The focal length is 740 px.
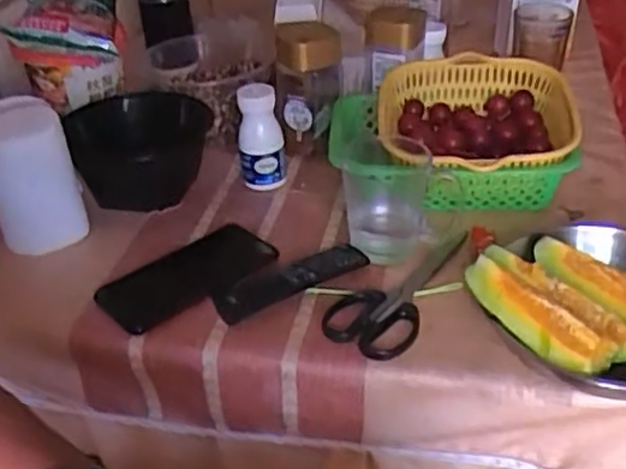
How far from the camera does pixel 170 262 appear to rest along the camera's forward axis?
0.702 metres

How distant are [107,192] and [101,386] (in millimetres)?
232

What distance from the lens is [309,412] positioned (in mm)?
621

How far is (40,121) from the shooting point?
68.9 cm

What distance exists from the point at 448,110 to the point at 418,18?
0.354 ft

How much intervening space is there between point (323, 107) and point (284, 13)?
11.9 centimetres

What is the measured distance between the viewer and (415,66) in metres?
0.845

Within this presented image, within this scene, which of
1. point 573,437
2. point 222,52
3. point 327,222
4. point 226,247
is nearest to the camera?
point 573,437

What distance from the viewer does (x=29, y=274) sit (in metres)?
0.714

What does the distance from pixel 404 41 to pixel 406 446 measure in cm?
46.6

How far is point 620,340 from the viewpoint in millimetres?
555

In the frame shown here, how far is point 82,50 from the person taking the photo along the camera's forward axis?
808 millimetres

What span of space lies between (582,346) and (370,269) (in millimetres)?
216

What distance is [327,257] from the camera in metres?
0.686

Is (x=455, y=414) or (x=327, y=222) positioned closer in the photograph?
(x=455, y=414)

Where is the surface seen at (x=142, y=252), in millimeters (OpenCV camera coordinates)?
(-167, 18, 731)

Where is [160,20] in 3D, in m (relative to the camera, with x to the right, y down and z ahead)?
(-0.214, -0.300, 1.055)

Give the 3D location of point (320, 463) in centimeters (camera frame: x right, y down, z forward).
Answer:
(0.7, 21.3, 68.4)

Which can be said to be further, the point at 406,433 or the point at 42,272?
the point at 42,272

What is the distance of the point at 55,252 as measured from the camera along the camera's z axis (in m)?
0.731

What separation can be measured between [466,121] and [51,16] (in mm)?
469

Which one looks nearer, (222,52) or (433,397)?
(433,397)

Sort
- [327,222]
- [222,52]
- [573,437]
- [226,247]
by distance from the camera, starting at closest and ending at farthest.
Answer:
1. [573,437]
2. [226,247]
3. [327,222]
4. [222,52]
